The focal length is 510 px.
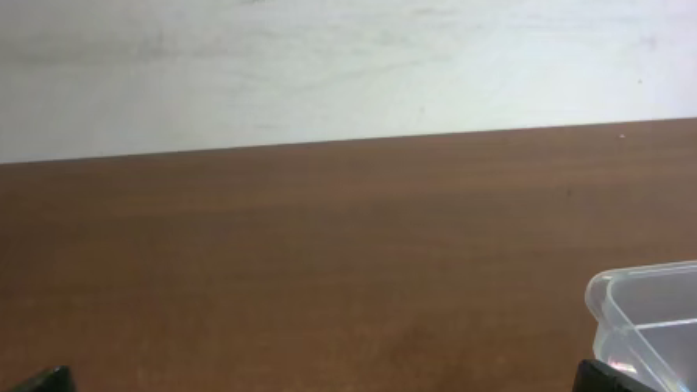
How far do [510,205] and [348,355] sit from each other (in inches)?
9.58

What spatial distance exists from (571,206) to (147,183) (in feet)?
1.44

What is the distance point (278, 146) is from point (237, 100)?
0.07 metres

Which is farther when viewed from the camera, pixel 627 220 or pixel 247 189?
pixel 247 189

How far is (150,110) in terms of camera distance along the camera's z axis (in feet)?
1.98

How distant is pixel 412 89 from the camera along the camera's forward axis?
0.61 m

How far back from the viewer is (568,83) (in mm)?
626

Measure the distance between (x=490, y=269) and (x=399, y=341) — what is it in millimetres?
108

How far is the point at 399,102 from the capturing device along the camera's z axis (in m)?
0.62

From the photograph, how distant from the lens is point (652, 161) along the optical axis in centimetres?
55.8

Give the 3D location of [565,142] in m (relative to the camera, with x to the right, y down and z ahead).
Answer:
(0.255, -0.062, 0.606)

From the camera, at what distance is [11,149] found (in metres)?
0.61

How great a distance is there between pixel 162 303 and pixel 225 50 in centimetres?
31.9

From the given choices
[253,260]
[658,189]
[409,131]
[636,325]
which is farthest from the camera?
[409,131]

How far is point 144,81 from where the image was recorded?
58.6 centimetres

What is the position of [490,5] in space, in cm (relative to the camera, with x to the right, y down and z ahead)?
(15.8, -21.3, 57.7)

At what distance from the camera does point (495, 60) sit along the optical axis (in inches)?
23.86

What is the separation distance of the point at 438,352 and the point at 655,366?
15.2 centimetres

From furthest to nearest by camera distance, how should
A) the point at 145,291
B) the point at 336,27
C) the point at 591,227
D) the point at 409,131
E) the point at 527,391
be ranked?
the point at 409,131 → the point at 336,27 → the point at 591,227 → the point at 145,291 → the point at 527,391

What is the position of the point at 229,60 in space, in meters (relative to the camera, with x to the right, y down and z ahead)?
(-0.137, -0.156, 0.583)

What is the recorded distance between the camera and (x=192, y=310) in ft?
1.21

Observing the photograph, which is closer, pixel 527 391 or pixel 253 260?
pixel 527 391

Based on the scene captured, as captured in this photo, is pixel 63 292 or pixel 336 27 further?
pixel 336 27
